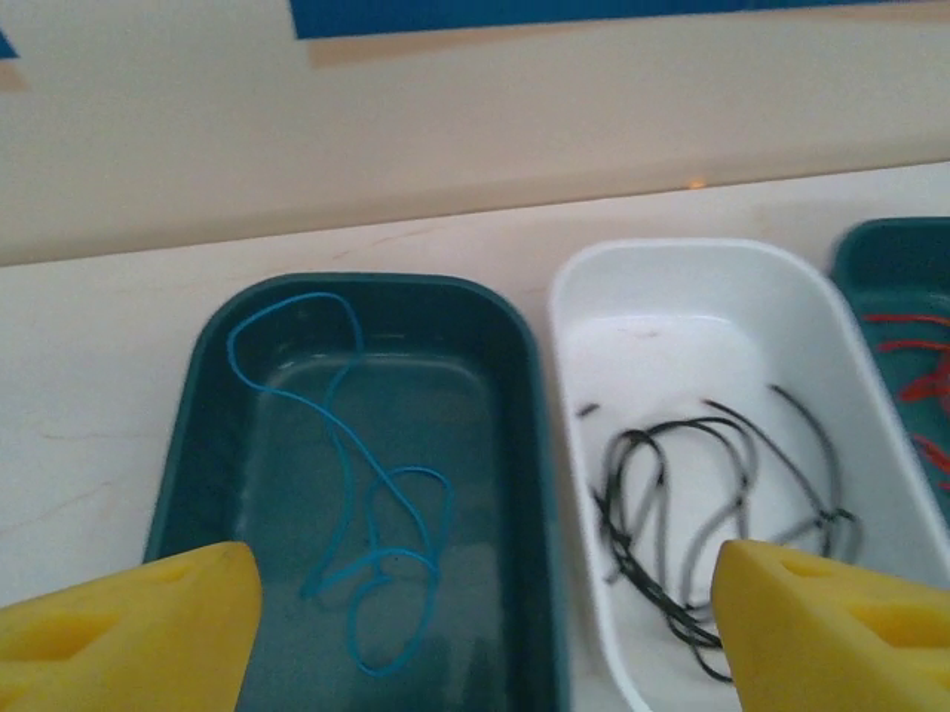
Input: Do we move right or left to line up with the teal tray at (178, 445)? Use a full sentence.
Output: To reach the teal tray at (178, 445), the hand has to go left.
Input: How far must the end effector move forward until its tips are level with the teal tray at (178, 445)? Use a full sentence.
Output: Moving straight along its axis, the tool tip reaches the level of the teal tray at (178, 445) after 13.5 centimetres.
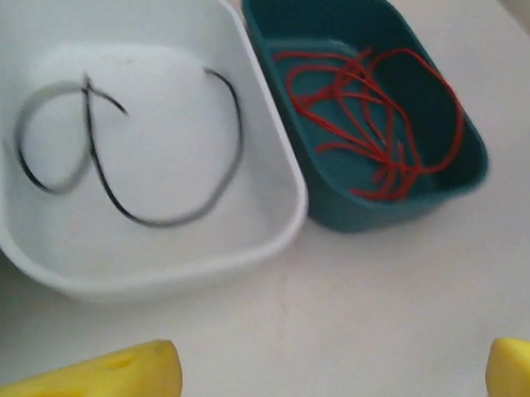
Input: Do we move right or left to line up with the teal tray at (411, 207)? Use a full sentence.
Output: To reach the teal tray at (411, 207), the hand has to go right.
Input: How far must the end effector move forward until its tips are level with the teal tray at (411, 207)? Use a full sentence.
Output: Moving straight along its axis, the tool tip reaches the level of the teal tray at (411, 207) after 19.7 centimetres.
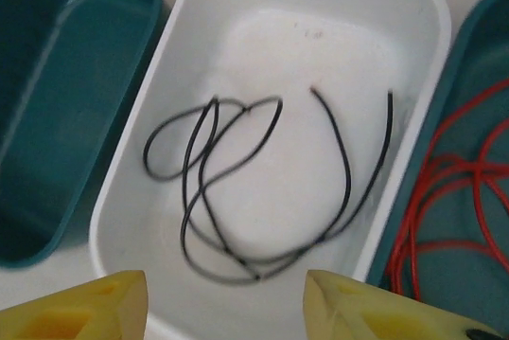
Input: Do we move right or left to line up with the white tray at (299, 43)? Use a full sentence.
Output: To reach the white tray at (299, 43), the hand has to go right.
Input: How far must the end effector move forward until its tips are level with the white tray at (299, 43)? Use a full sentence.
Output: Moving straight along its axis, the tool tip reaches the level of the white tray at (299, 43) after 21.7 centimetres.
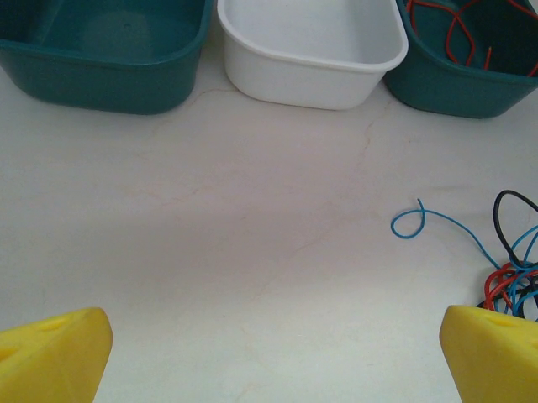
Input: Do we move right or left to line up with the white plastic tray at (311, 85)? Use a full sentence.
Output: To reach the white plastic tray at (311, 85), the hand has to go right.
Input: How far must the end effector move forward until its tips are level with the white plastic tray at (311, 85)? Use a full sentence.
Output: Moving straight along its axis, the tool tip reaches the level of the white plastic tray at (311, 85) after 22.0 centimetres.
